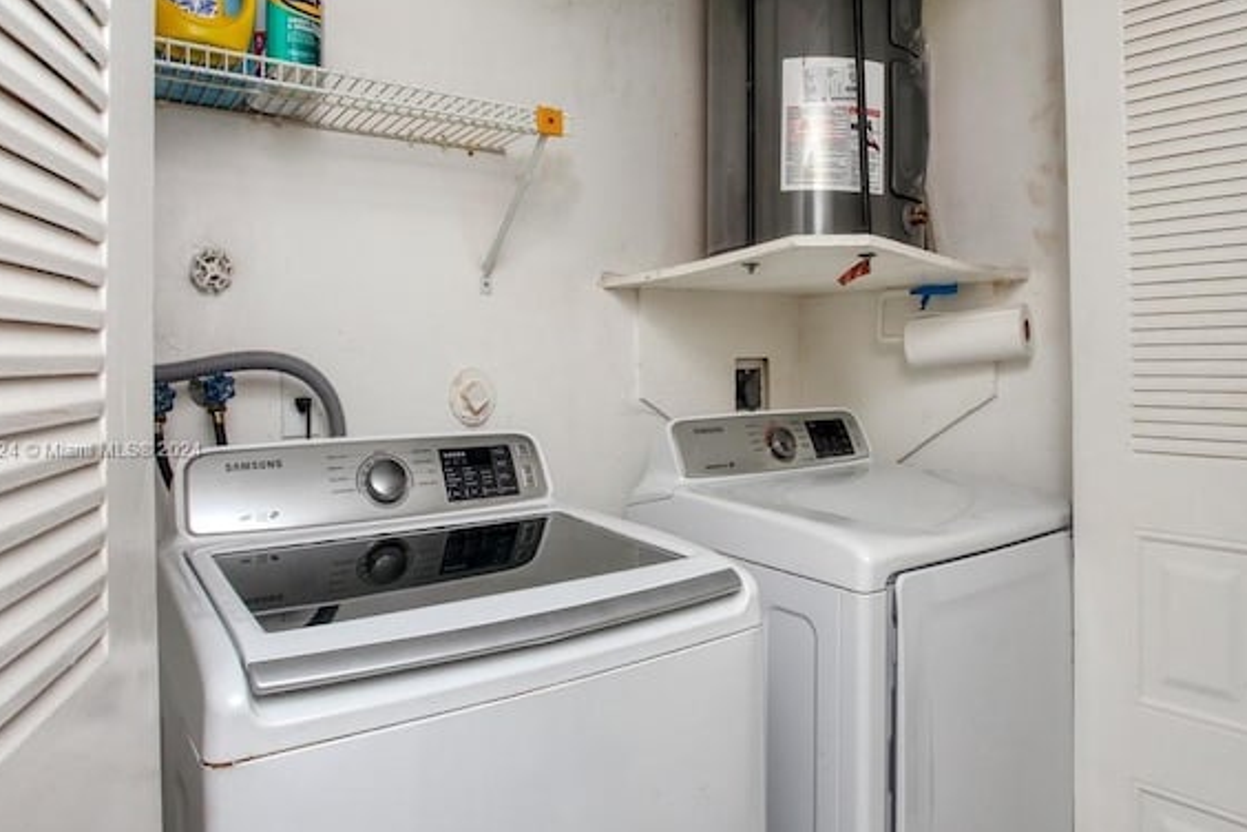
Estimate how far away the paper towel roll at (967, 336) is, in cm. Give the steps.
Edge pixels: (902, 346), (1032, 332)
Actual size ≈ 31.5 cm
Apparent size = sqrt((1032 - 902)^2 + (346 - 332)^2) = 131 px
Focal length ≈ 780 px
Depth = focal length * actual size / apparent size = 780 * 31.5 / 131 = 187.6 cm
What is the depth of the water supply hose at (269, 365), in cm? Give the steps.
Edge pixels: (155, 365), (346, 425)
Actual size ≈ 38.8 cm
Apparent size = sqrt((346 - 155)^2 + (425 - 365)^2) = 200 px
Depth = focal length * actual size / apparent size = 780 * 38.8 / 200 = 151.3 cm
